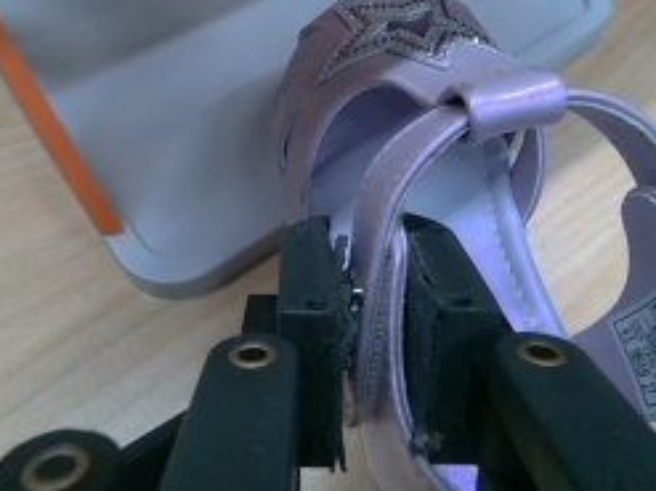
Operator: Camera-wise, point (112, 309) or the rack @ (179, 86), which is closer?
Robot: point (112, 309)
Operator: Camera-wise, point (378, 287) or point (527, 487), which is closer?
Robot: point (527, 487)
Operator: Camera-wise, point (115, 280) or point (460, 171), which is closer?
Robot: point (460, 171)
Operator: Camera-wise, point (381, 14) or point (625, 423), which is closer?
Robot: point (625, 423)
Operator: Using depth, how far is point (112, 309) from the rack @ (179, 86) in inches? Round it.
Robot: 4
